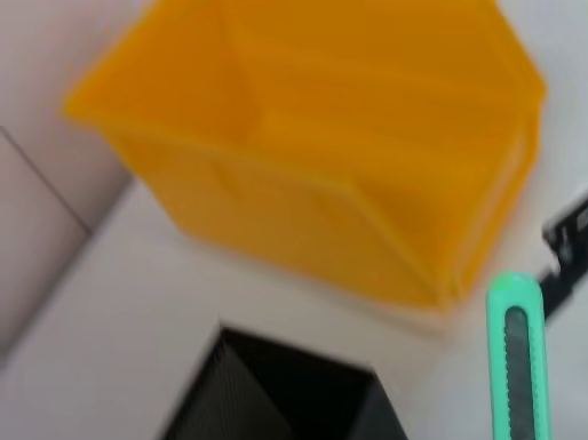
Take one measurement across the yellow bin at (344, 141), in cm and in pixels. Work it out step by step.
Actual size ≈ 23.3 cm
Edge pixels: (124, 40), (523, 181)
Size in pixels = √((523 - 124)² + (181 - 40)²) = 423 px
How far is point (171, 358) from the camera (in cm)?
40.7
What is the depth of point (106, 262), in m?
0.459
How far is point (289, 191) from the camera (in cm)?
32.7
